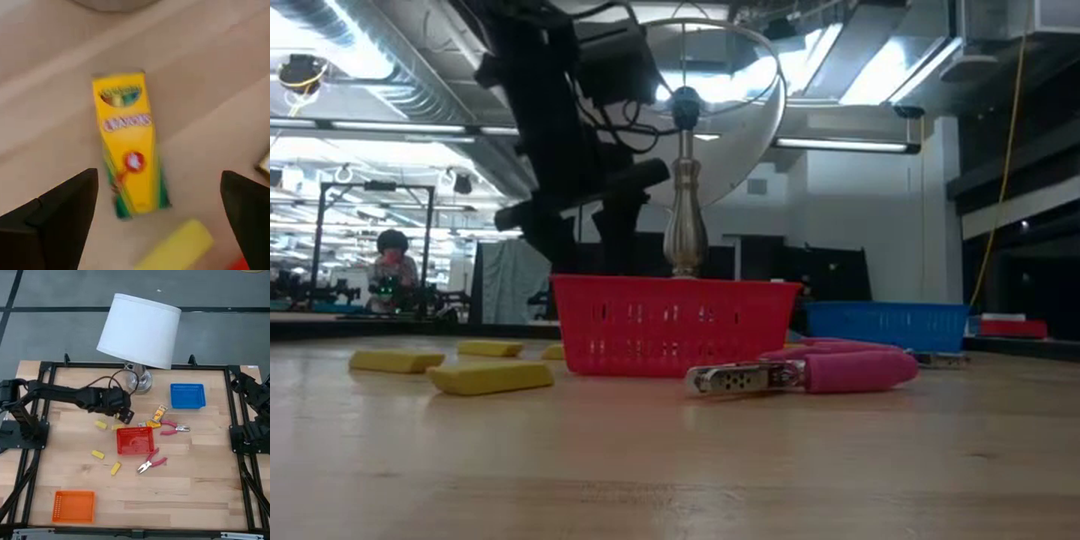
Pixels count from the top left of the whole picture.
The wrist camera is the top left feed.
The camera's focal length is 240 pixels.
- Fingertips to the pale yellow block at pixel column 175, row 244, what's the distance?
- 3.3 inches
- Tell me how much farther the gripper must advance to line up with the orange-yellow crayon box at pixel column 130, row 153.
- 2.2 inches
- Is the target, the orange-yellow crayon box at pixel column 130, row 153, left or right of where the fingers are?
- left
